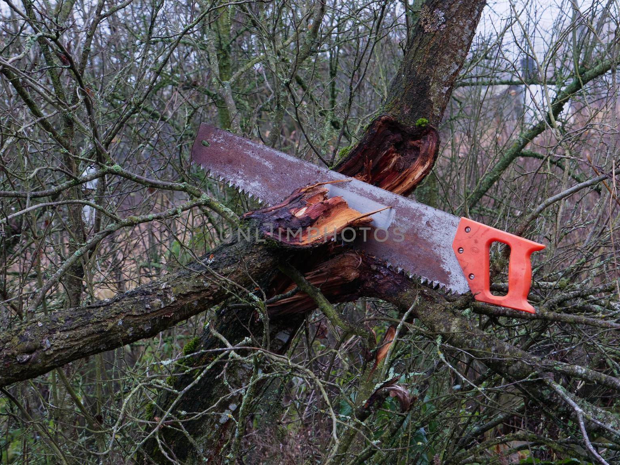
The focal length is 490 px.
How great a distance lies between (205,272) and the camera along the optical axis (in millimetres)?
2548

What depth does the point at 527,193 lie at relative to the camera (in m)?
4.19

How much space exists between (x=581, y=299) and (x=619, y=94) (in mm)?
3339

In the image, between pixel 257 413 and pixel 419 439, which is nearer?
pixel 419 439

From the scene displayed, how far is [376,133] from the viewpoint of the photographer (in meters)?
3.32

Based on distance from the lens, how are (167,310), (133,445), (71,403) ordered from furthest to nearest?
(71,403) → (133,445) → (167,310)

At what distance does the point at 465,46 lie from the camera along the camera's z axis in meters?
3.42

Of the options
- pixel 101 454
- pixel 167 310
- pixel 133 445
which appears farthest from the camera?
pixel 133 445

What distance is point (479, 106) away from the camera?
545 centimetres

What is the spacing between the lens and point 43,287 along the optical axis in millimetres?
2447

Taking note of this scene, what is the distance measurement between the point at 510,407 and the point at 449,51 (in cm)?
258

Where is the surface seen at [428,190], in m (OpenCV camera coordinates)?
(1.53, -0.55, 6.38)

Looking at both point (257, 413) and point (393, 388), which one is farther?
point (257, 413)

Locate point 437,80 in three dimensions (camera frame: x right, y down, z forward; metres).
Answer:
(0.87, -1.04, 3.39)

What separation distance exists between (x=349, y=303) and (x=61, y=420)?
3875 millimetres

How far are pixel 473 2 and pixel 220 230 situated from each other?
3425 millimetres

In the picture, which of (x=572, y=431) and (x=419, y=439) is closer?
(x=572, y=431)

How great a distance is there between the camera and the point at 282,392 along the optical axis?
3.51 meters

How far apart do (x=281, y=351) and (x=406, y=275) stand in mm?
924

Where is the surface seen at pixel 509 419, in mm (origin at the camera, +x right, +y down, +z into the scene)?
(1467, 1371, 3631)

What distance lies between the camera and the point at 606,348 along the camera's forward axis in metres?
3.78

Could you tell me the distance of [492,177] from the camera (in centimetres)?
615

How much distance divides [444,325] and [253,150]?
1.73 metres
